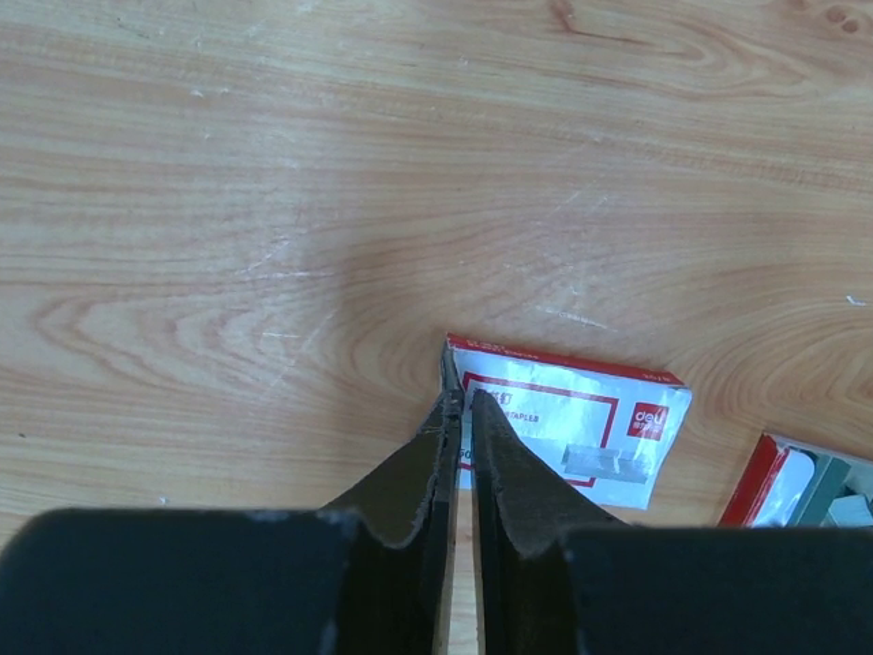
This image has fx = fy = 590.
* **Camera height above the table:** 15.1 centimetres
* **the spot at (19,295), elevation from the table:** 0.0 centimetres
